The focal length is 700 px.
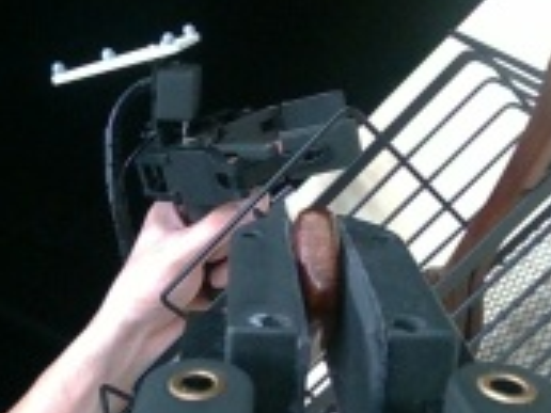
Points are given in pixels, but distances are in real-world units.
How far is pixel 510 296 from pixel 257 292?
0.296 m

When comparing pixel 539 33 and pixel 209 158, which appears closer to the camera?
pixel 209 158

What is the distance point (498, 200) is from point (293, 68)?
2.896 feet

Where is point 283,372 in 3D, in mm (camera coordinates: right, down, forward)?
(1, 19, 78)

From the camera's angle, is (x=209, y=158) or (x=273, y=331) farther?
(x=209, y=158)

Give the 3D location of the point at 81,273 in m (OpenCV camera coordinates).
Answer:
(-0.359, 0.124, 1.266)

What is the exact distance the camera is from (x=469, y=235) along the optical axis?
24.6 centimetres

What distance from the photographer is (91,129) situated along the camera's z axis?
1.081 m

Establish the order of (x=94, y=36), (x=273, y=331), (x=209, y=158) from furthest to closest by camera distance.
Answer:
(x=94, y=36) → (x=209, y=158) → (x=273, y=331)

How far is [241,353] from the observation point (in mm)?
78

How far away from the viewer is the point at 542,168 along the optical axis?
0.210m

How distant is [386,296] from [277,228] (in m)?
0.038

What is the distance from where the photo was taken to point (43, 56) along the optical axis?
0.987 metres

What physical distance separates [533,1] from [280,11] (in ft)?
1.991

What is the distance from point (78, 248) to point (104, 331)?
86.9 cm

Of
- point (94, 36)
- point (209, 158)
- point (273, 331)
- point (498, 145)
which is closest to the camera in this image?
point (273, 331)

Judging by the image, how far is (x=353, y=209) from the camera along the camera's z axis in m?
0.469

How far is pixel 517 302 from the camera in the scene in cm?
33.8

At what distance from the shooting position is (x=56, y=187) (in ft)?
3.712

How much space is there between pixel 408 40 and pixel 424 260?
29.74 inches

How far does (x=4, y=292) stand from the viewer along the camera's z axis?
1.232m

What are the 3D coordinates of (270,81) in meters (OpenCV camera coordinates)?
(-0.009, -0.194, 1.088)
